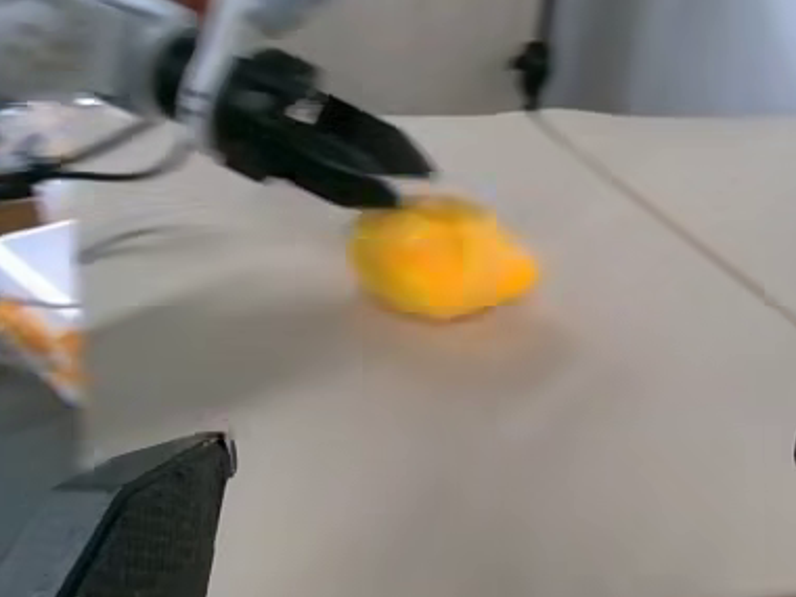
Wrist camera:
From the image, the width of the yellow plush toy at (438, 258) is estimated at 0.088 metres.
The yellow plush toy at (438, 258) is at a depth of 0.434 metres.
